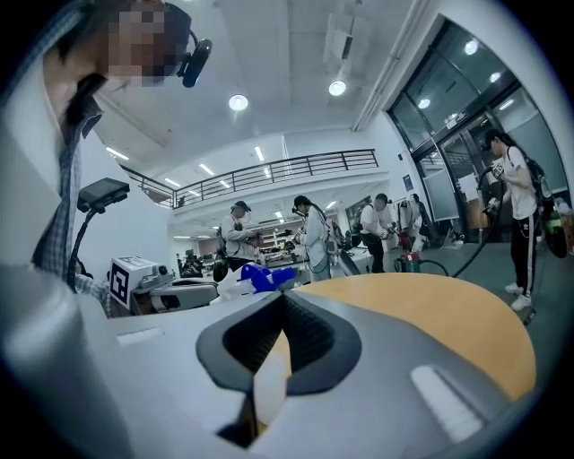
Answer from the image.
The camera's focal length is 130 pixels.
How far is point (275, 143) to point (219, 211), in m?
3.102 metres

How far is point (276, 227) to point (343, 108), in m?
4.979 metres

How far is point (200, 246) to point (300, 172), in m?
5.279 metres

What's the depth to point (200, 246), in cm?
548.8 centimetres

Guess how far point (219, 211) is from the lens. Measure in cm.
396.8 centimetres

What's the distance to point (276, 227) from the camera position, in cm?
550.9 centimetres

